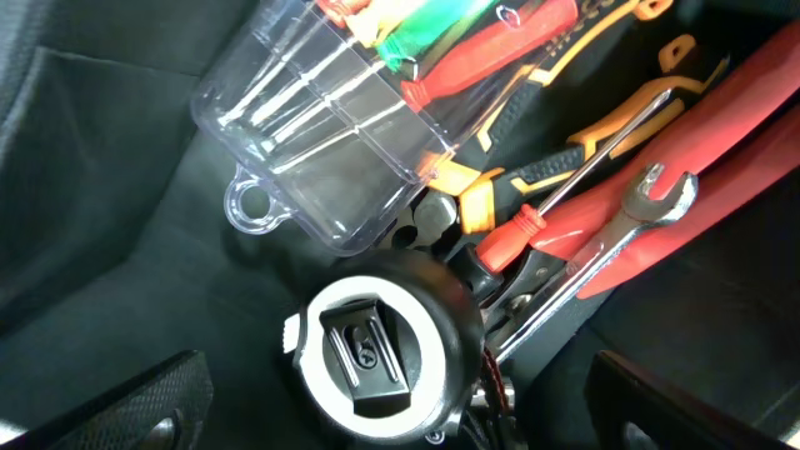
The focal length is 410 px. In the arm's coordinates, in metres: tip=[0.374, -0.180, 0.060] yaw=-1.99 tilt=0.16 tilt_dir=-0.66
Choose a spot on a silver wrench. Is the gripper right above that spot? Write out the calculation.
Silver wrench: pixel (645, 214)
Where the gripper would land: (395, 357)
Error right in the image: about 0.070 m
Error up in the image: about 0.031 m
Image right, in the arm's axes = (cos(yaw), sin(yaw)) = (cos(-1.99), sin(-1.99)) = (-0.407, -0.913)
Image up, in the arm's axes = (-sin(yaw), cos(yaw)) = (0.913, -0.407)
Move = error right * image right + error up * image up = 0.070 * (-0.407, -0.913) + 0.031 * (0.913, -0.407) = (0.000, -0.077) m
Target = tip + move = (0.374, -0.180) + (0.000, -0.077) = (0.374, -0.257) m
Distance to move = sqrt(0.000^2 + (-0.077)^2) = 0.077 m
Lined up (within 0.02 m)? 0.077 >= 0.02, so no
